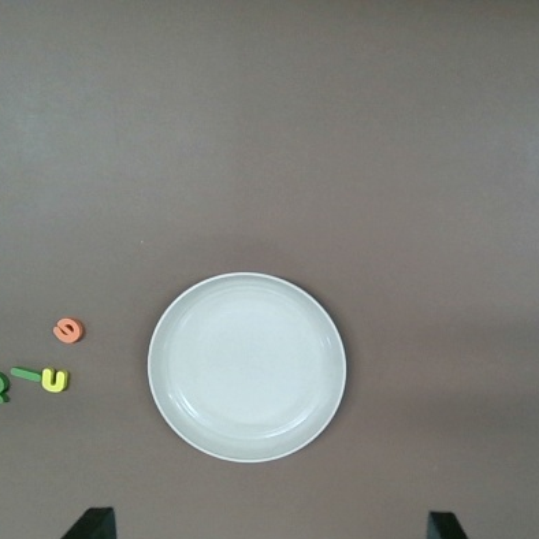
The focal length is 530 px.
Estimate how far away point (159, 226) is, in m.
0.525
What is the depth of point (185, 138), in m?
0.507
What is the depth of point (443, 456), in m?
0.580
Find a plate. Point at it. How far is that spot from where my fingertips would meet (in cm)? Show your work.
Where the fingertips would meet: pixel (276, 523), depth ≈ 16.4 cm
Plate: pixel (245, 361), depth ≈ 55.3 cm
Forward = object depth − fingertip depth = 55.3 − 16.4 = 38.9 cm
Right of the fingertips ≈ -5.8 cm
Down from the fingertips ≈ -2.7 cm
Distance = √(forward² + right² + down²) = √(38.9² + (-5.8)² + (-2.7)²) = 39.4 cm
